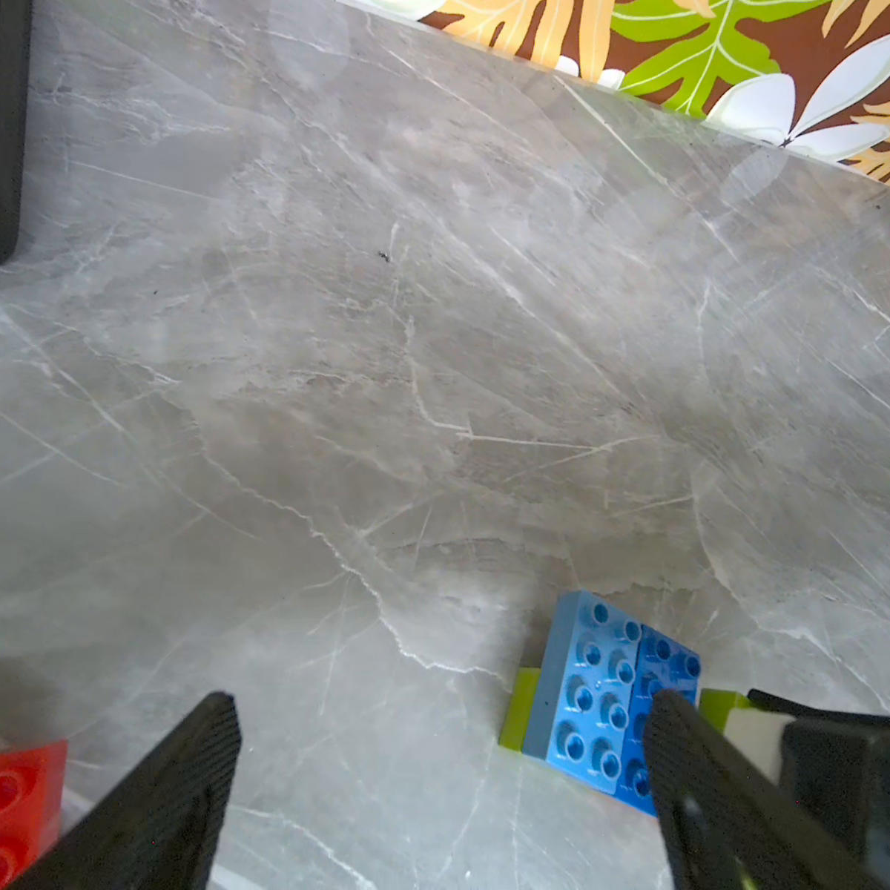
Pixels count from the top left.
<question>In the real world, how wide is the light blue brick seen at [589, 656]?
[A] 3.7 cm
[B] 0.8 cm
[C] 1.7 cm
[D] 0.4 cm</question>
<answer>A</answer>
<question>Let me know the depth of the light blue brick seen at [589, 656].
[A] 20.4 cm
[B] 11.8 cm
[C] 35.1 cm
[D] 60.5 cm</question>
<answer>A</answer>
